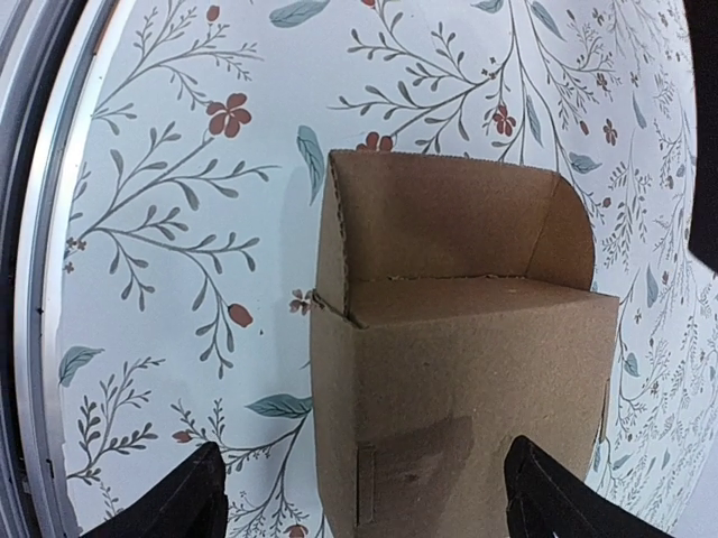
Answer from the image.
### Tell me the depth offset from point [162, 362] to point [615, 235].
Something like 7.4cm.

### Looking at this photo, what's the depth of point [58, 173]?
Estimated at 11.7cm.

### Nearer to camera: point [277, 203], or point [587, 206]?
That would be point [277, 203].

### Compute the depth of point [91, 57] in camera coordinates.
Roughly 11.6cm.

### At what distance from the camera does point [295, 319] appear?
Close to 15.3cm.

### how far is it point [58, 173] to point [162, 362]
Roughly 8.9cm in a straight line.

